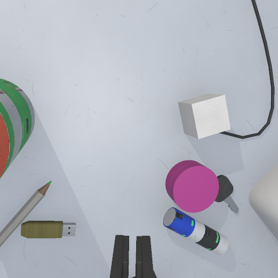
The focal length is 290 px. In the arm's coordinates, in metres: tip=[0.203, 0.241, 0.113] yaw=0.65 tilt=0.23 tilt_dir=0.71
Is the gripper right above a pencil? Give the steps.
Pencil: pixel (6, 232)
Going straight down, the gripper lands at: (98, 166)
Gap right in the image ≈ -0.083 m
Gap up in the image ≈ -0.056 m
Image right, in the arm's axes = (cos(yaw), sin(yaw)) = (cos(0.65), sin(0.65)) = (0.796, 0.605)
Image up, in the arm's axes = (-sin(yaw), cos(yaw)) = (-0.605, 0.796)
Move = gap right × image right + gap up × image up = -0.083 × (0.796, 0.605) + (-0.056) × (-0.605, 0.796) = (-0.032, -0.095) m
New position = tip + move = (0.203, 0.241) + (-0.032, -0.095) = (0.171, 0.146) m
Distance to move = √((-0.032)² + (-0.095)²) = 0.100 m
Lined up (within 0.02 m)? 0.100 ≥ 0.02, so no
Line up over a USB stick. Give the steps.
USB stick: pixel (47, 229)
Going straight down, the gripper lands at: (98, 166)
Gap right in the image ≈ -0.048 m
Gap up in the image ≈ -0.056 m
Image right, in the arm's axes = (cos(yaw), sin(yaw)) = (cos(0.65), sin(0.65)) = (0.796, 0.605)
Image up, in the arm's axes = (-sin(yaw), cos(yaw)) = (-0.605, 0.796)
Move = gap right × image right + gap up × image up = -0.048 × (0.796, 0.605) + (-0.056) × (-0.605, 0.796) = (-0.004, -0.074) m
New position = tip + move = (0.203, 0.241) + (-0.004, -0.074) = (0.199, 0.167) m
Distance to move = √((-0.004)² + (-0.074)²) = 0.074 m
Lined up to begin with (within 0.02 m)? 0.074 ≥ 0.02, so no
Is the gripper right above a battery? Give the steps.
Battery: pixel (195, 231)
Going straight down, the gripper lands at: (98, 166)
Gap right in the image ≈ 0.094 m
Gap up in the image ≈ -0.064 m
Image right, in the arm's axes = (cos(yaw), sin(yaw)) = (cos(0.65), sin(0.65)) = (0.796, 0.605)
Image up, in the arm's axes = (-sin(yaw), cos(yaw)) = (-0.605, 0.796)
Move = gap right × image right + gap up × image up = 0.094 × (0.796, 0.605) + (-0.064) × (-0.605, 0.796) = (0.114, 0.006) m
New position = tip + move = (0.203, 0.241) + (0.114, 0.006) = (0.317, 0.247) m
Distance to move = √(0.114² + 0.006²) = 0.114 m
Lined up (within 0.02 m)? 0.114 ≥ 0.02, so no
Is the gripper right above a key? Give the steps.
Key: pixel (226, 193)
Going straight down, the gripper lands at: (98, 166)
Gap right in the image ≈ 0.134 m
Gap up in the image ≈ -0.033 m
Image right, in the arm's axes = (cos(yaw), sin(yaw)) = (cos(0.65), sin(0.65)) = (0.796, 0.605)
Image up, in the arm's axes = (-sin(yaw), cos(yaw)) = (-0.605, 0.796)
Move = gap right × image right + gap up × image up = 0.134 × (0.796, 0.605) + (-0.033) × (-0.605, 0.796) = (0.127, 0.055) m
New position = tip + move = (0.203, 0.241) + (0.127, 0.055) = (0.330, 0.296) m
Distance to move = √(0.127² + 0.055²) = 0.138 m
Lined up (within 0.02 m)? 0.138 ≥ 0.02, so no
